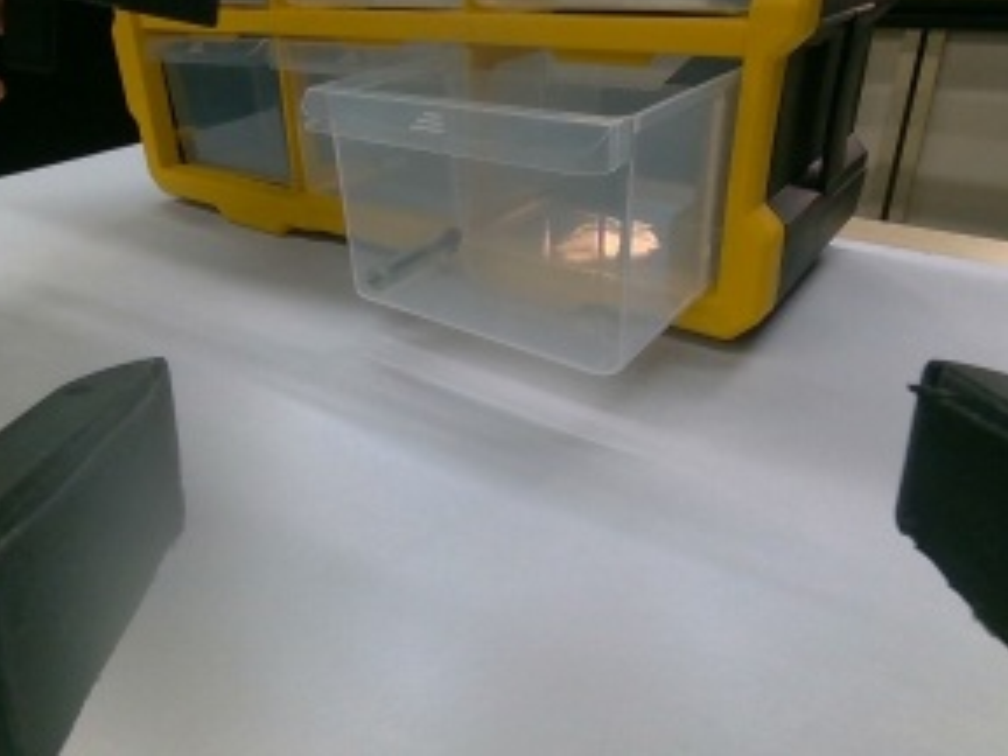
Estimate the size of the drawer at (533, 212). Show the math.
Physical span ≈ 12.9 cm
Endpoints: (344, 205), (711, 219)
Span in the image = sqrt((711 - 344)^2 + (219 - 205)^2) = 367 px
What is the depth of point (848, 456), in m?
0.234
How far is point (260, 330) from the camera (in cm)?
32.6
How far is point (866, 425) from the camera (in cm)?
24.7
